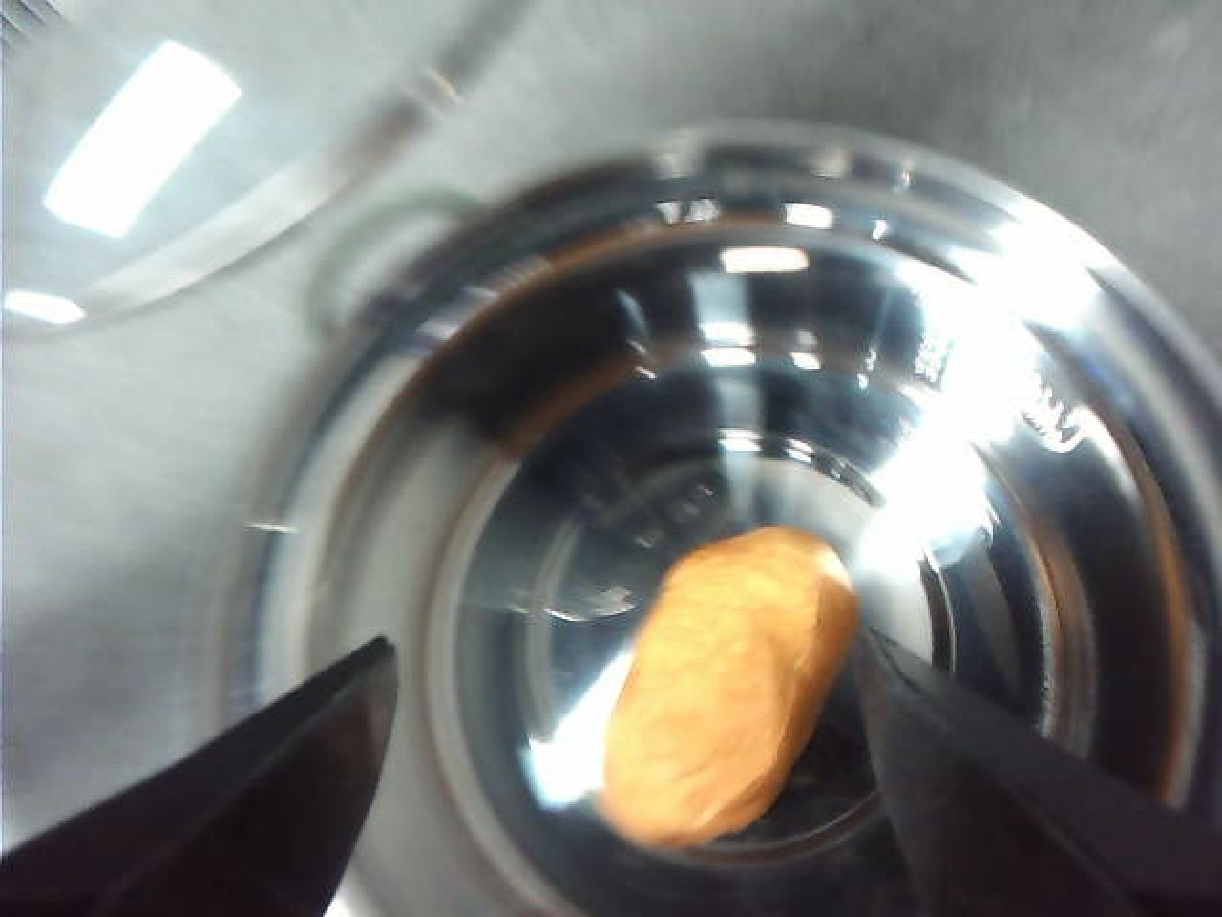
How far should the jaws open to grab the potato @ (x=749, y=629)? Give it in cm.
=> 4.8
